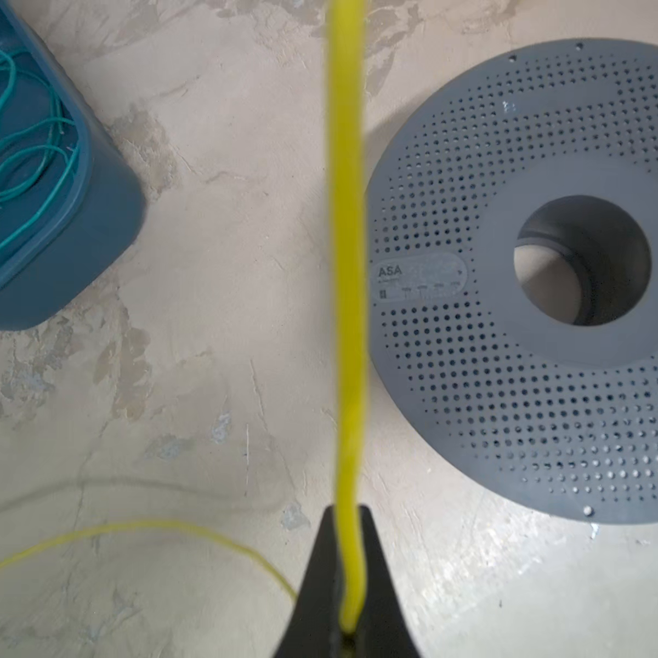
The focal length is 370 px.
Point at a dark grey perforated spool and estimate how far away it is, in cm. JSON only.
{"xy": [630, 419], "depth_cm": 14.6}
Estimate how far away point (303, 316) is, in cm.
24.1
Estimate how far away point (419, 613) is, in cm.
20.5
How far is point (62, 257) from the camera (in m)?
0.221
